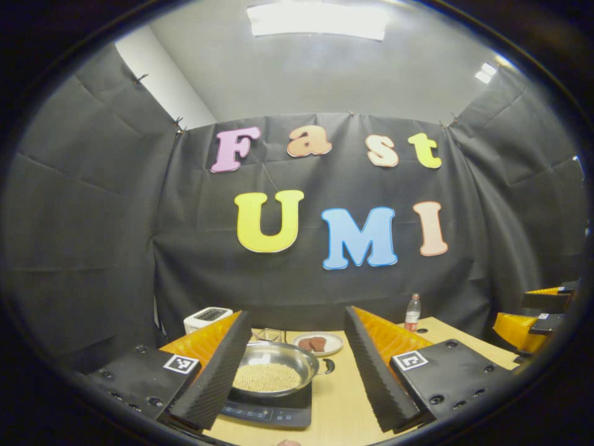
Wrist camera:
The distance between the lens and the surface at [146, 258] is 85.4 centimetres.
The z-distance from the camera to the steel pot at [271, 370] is 41.4 centimetres.
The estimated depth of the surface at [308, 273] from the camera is 88.9 centimetres.
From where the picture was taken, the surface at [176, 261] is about 93.7 centimetres away.
